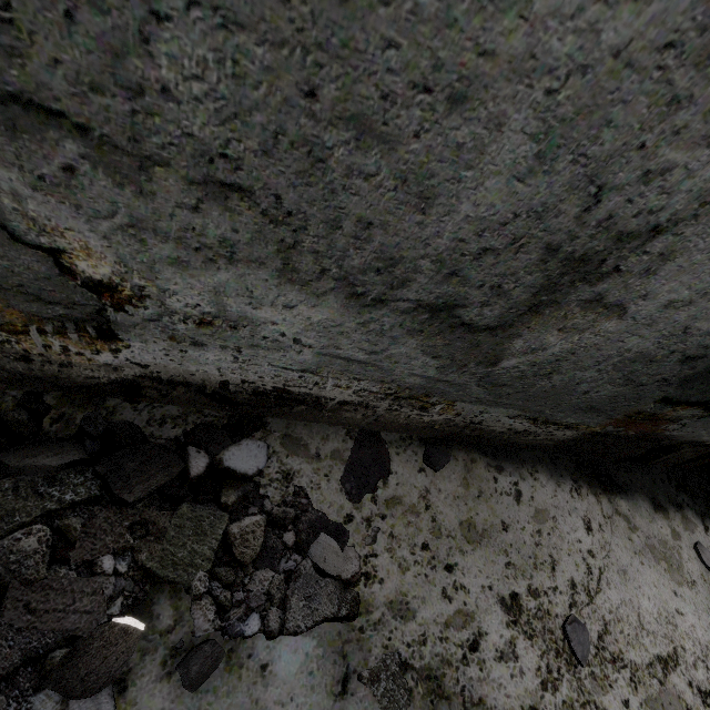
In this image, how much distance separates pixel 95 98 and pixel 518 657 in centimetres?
254

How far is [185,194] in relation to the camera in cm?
91

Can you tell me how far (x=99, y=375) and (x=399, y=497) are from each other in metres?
1.57

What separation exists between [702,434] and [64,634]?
11.5 feet

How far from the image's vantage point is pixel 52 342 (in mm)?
1356

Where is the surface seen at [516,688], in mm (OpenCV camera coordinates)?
(728, 1504, 1602)

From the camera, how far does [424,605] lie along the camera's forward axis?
5.46 ft

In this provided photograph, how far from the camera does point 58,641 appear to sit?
1117 mm

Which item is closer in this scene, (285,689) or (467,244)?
(467,244)

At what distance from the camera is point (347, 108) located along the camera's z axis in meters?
0.77

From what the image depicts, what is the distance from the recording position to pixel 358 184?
91 centimetres

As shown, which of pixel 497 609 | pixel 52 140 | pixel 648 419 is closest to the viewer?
pixel 52 140

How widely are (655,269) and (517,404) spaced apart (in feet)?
3.06

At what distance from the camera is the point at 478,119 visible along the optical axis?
80 centimetres

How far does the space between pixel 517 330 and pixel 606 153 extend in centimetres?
67

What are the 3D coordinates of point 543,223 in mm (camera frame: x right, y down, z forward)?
(543, -380, 1025)

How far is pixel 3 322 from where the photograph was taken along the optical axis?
49.6 inches

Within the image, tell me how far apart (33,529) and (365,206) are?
1.46 meters

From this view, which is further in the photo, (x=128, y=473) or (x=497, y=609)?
(x=497, y=609)

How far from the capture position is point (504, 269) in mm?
1156

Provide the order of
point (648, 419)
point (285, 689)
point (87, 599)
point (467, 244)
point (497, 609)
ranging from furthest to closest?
point (648, 419) → point (497, 609) → point (285, 689) → point (87, 599) → point (467, 244)

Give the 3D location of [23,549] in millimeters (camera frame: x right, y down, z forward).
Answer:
(-1046, 615, 1121)

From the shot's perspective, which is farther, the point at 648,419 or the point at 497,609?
the point at 648,419
